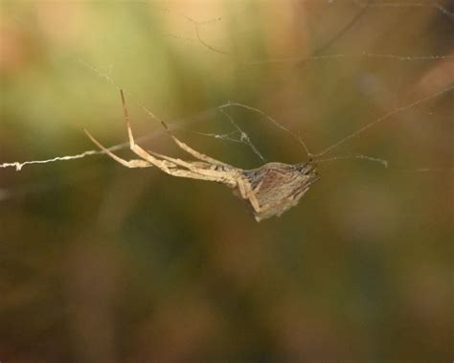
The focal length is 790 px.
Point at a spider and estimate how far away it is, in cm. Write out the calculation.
Position in the image: (243, 183)
Edges: (86, 133), (305, 192)
Size in the image = √((305 − 86)² + (192 − 133)²) = 227 px
True size ≈ 1.5 cm
Depth = focal length × true size / size in the image = 790 × 1.5 / 227 = 5.2 cm
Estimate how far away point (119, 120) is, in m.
0.060
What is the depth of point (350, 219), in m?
0.064
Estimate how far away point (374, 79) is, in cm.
5.9
